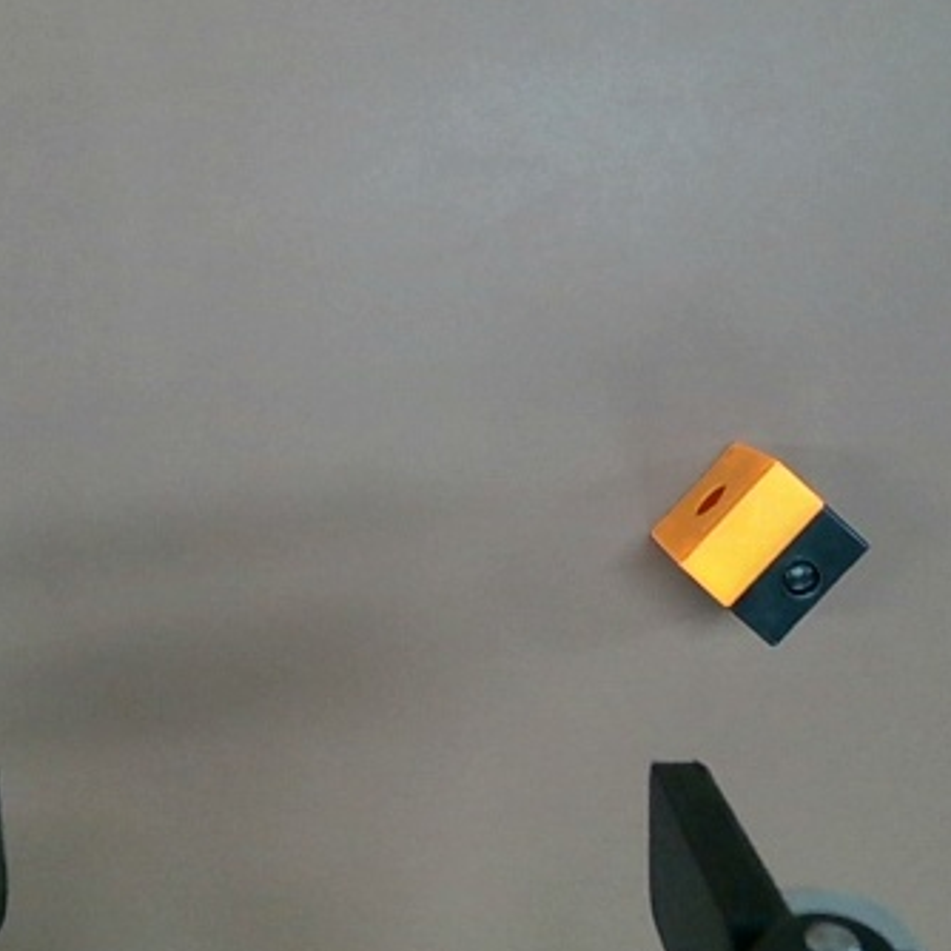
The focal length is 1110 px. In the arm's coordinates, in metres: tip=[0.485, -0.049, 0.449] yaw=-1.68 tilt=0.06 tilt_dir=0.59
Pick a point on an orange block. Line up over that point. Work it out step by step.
Orange block: at (736, 516)
Where the gripper would land: (403, 431)
Gap right in the picture: about 0.165 m
Gap up in the picture: about -0.035 m
Picture right, in the arm's axes = (cos(yaw), sin(yaw)) = (cos(-1.68), sin(-1.68)) = (-0.109, -0.994)
Picture up, in the arm's axes = (-sin(yaw), cos(yaw)) = (0.994, -0.109)
Move = gap right * picture right + gap up * picture up = 0.165 * (-0.109, -0.994) + (-0.035) * (0.994, -0.109) = (-0.053, -0.160) m
Goal = tip + move = (0.485, -0.049) + (-0.053, -0.160) = (0.432, -0.209) m
Length of the move = sqrt((-0.053)^2 + (-0.160)^2) = 0.169 m
Lined up to begin with (within 0.02 m)? 0.169 >= 0.02, so no
